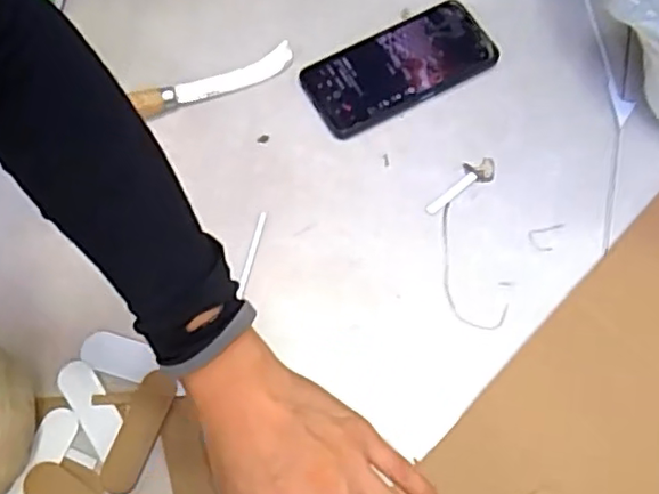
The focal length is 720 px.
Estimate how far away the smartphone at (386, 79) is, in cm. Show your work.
Edge pixels: (314, 109), (482, 28)
Actual span across the view ≈ 16.4 cm
Apparent span = √((482 − 314)² + (109 − 28)²) = 187 px
Distance = focal length × actual span / apparent span = 720 × 16.4 / 187 = 63.1 cm
